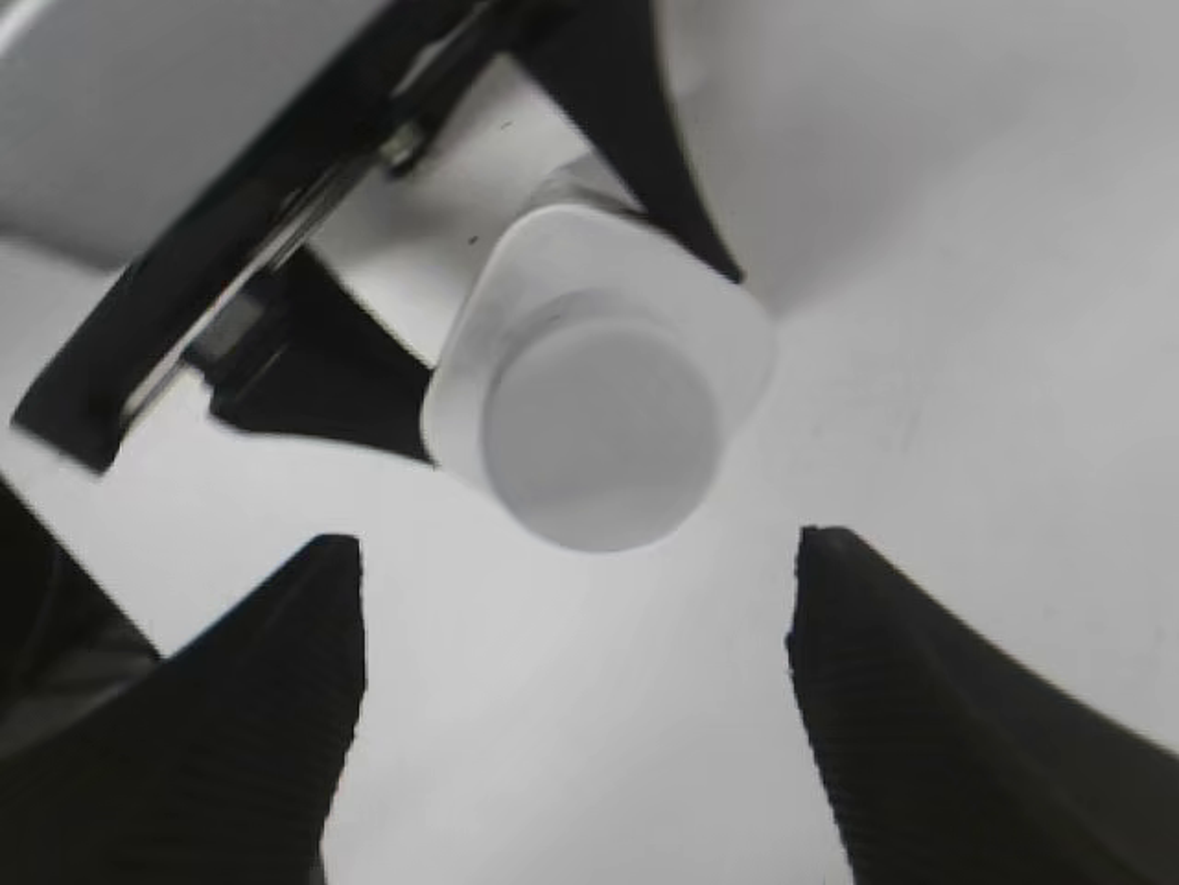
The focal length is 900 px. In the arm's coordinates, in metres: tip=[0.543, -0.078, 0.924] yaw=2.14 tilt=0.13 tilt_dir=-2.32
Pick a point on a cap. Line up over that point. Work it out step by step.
Cap: at (601, 434)
Spot straight below the gripper: (587, 519)
Gap right in the image ≈ 0.003 m
Gap up in the image ≈ 0.014 m
Image right, in the arm's axes = (cos(yaw), sin(yaw)) = (cos(2.14), sin(2.14)) = (-0.539, 0.842)
Image up, in the arm's axes = (-sin(yaw), cos(yaw)) = (-0.842, -0.539)
Move = gap right × image right + gap up × image up = 0.003 × (-0.539, 0.842) + 0.014 × (-0.842, -0.539) = (-0.013, -0.005) m
Target = tip + move = (0.543, -0.078) + (-0.013, -0.005) = (0.530, -0.083) m
Length of the move = √((-0.013)² + (-0.005)²) = 0.014 m
Lined up already (within 0.02 m)? 0.014 < 0.02, so yes
